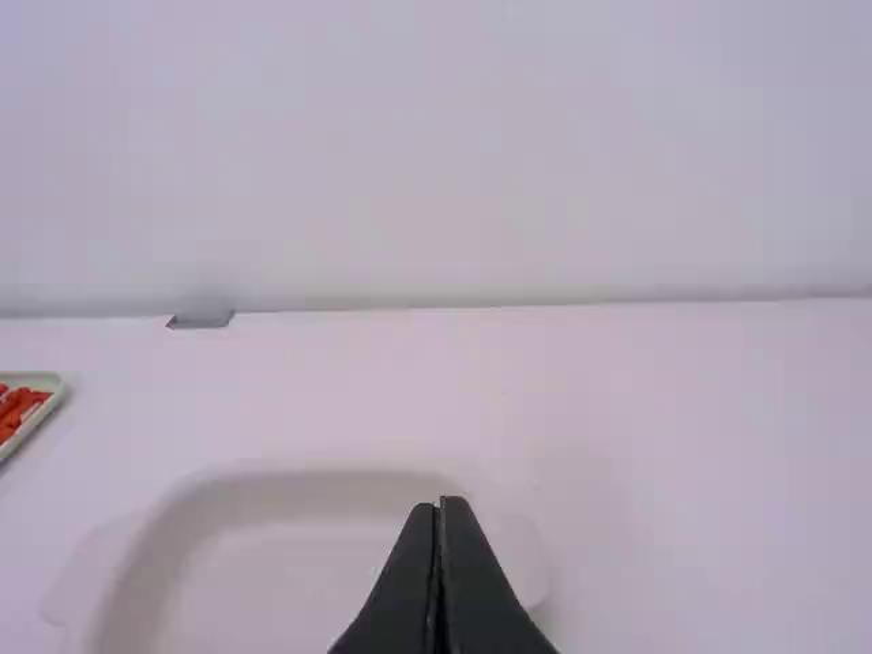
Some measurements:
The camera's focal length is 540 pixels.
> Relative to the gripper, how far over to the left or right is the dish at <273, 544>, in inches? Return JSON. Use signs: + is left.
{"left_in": 4}
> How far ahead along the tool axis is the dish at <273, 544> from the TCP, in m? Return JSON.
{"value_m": 0.16}
